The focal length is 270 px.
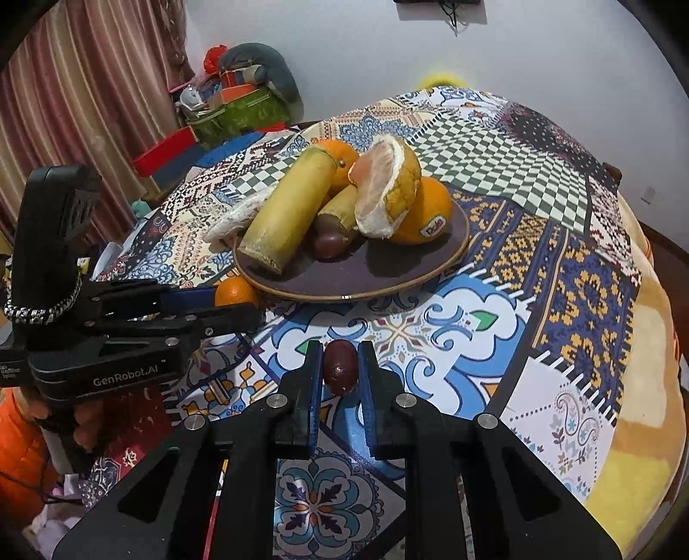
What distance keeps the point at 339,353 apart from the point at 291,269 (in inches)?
3.54

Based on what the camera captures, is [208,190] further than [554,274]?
Yes

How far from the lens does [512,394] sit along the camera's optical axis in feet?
0.351

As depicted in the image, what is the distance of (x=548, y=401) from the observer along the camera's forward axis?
0.097 meters

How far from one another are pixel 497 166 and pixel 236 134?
143.9 centimetres

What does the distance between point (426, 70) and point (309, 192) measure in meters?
1.284

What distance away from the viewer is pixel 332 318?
0.555ft

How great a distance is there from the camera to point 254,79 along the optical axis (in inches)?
45.43

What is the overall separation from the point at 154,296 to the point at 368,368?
0.156 metres

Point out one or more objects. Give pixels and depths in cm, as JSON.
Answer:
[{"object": "dark purple passion fruit", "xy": [340, 366], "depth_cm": 11.1}]

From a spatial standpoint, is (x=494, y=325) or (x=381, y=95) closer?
(x=494, y=325)

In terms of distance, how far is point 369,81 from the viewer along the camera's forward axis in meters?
1.094

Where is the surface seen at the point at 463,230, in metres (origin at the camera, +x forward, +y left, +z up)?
(0.180, -0.095, 0.041)

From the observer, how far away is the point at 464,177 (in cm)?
26.1

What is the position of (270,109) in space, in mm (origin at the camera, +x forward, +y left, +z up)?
(1325, 405, 1071)

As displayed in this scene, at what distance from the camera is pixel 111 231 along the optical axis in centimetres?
123.5

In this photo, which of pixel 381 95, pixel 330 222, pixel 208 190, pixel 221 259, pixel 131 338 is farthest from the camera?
pixel 381 95

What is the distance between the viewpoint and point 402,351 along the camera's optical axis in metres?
0.139
